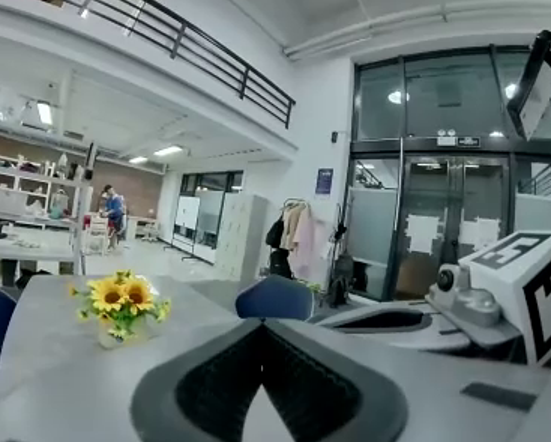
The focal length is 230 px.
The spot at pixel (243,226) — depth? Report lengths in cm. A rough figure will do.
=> 452 cm from the camera.
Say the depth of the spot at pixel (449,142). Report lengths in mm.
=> I'd say 2950 mm.
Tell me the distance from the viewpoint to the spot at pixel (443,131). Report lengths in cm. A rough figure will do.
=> That's 309 cm.
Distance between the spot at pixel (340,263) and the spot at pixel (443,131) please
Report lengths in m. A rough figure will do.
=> That's roughly 2.76 m.
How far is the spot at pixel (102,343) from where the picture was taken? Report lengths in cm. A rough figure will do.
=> I'd estimate 41 cm.
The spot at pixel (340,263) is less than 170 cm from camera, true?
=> no
